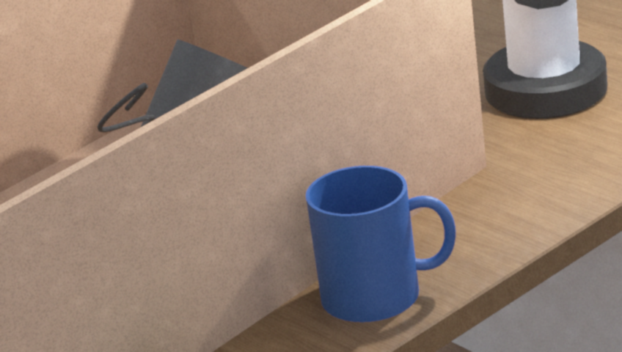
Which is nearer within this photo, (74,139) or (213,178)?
(213,178)

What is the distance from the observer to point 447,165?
5.501 feet

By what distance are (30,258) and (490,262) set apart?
0.438 m

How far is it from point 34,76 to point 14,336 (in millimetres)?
511

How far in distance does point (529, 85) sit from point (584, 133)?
76 mm

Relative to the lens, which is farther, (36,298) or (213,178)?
(213,178)

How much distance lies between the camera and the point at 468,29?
5.407 feet

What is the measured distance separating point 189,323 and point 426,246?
252 millimetres

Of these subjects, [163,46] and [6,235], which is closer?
[6,235]

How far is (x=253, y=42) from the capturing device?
1.874 meters

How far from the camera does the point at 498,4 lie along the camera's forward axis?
6.757ft

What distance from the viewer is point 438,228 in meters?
1.631

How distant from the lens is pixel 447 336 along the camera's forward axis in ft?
4.964

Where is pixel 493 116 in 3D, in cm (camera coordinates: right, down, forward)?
(18.5, -6.0, 181.2)

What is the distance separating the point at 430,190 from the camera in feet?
5.469

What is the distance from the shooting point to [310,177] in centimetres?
153.7

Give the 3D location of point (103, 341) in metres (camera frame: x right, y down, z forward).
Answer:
(-0.163, 0.130, 1.404)
